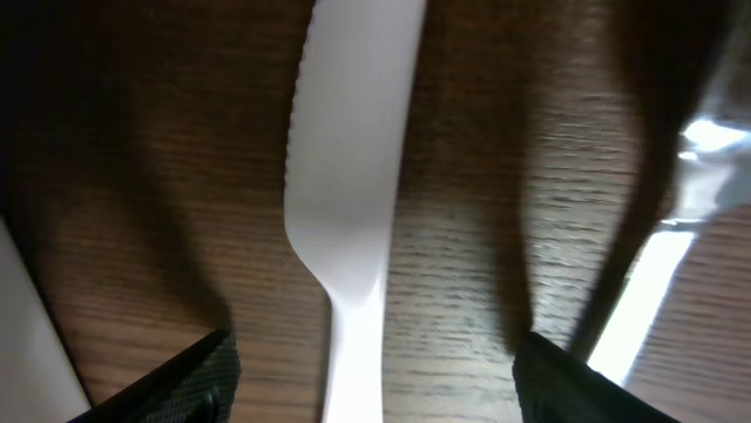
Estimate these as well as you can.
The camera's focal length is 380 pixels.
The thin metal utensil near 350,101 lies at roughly 7 cm from the camera.
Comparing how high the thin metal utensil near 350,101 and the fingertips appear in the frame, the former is higher.
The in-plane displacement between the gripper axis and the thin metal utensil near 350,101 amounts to 0 cm left and 6 cm up.
